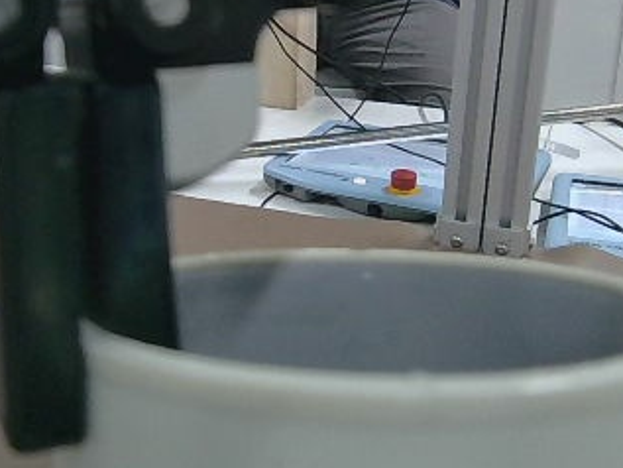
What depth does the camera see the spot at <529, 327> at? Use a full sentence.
From the lens, the spot at <529, 327> is about 15 cm away.
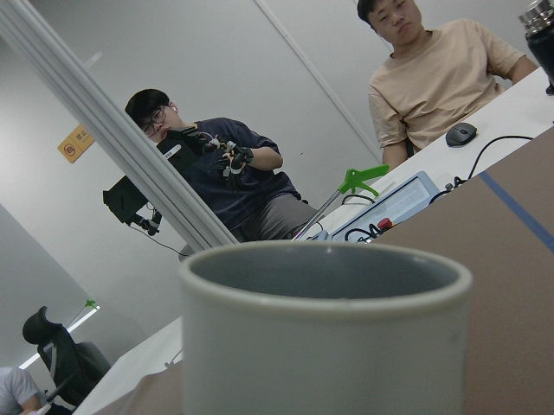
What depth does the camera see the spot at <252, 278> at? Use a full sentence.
From the lens, the spot at <252, 278> is about 15 cm away.
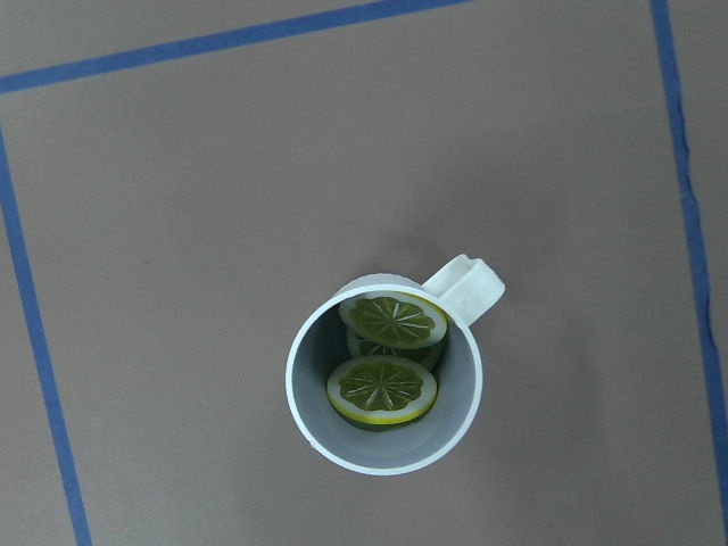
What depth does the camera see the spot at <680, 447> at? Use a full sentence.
From the lens, the spot at <680, 447> is about 32 cm away.
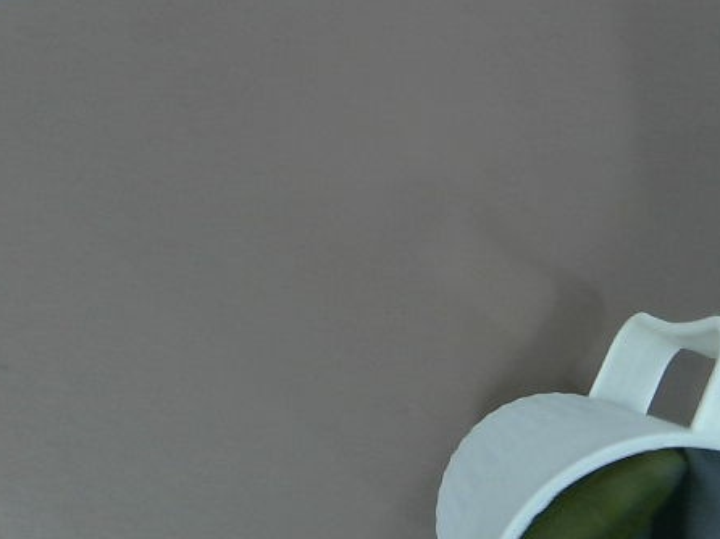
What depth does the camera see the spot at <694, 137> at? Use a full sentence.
From the lens, the spot at <694, 137> is about 24 cm away.
